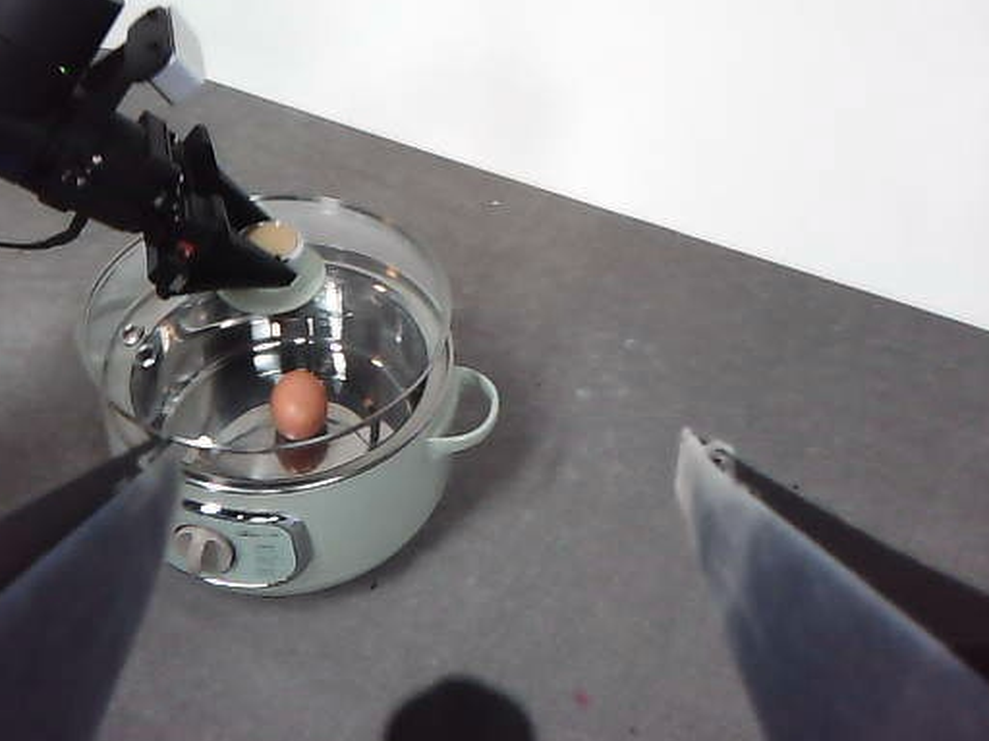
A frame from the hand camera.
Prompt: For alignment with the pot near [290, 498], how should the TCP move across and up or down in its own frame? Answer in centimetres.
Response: 9.3 centimetres left / 23.1 centimetres down

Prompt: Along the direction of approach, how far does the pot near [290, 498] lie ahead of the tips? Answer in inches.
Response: about 12.7 inches

